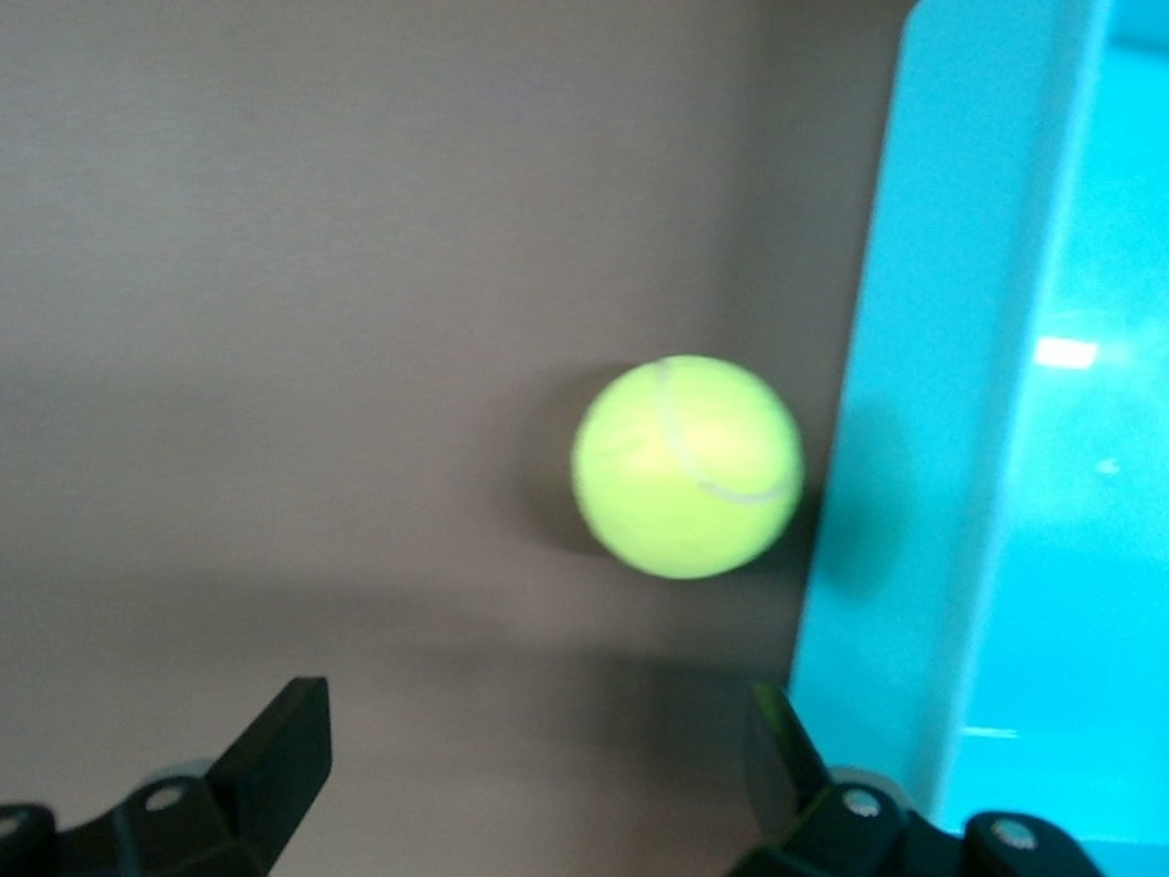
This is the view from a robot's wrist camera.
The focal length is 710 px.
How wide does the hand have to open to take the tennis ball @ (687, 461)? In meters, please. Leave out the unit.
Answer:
0.067
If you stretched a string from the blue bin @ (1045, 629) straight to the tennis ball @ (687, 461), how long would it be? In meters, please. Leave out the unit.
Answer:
0.180
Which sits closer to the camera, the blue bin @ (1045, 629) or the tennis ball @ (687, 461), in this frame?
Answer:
tennis ball
